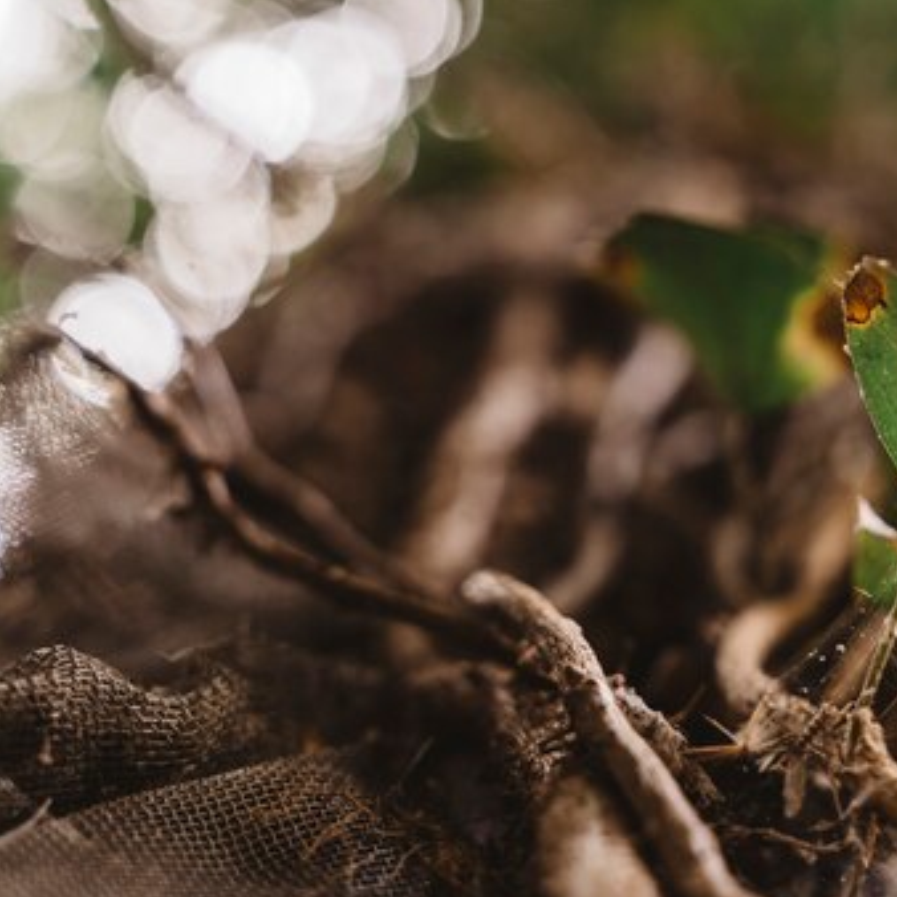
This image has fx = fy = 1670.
Range to the thin dry stick at (293, 553)?
a. 11 cm
b. 24 cm

b.

Range to the surface at (659, 532)?
a. 20 cm
b. 33 cm

b.

Range to the surface at (200, 696)?
a. 44 cm
b. 22 cm

b.

Range to the surface at (532, 510)?
a. 50 cm
b. 34 cm

b.

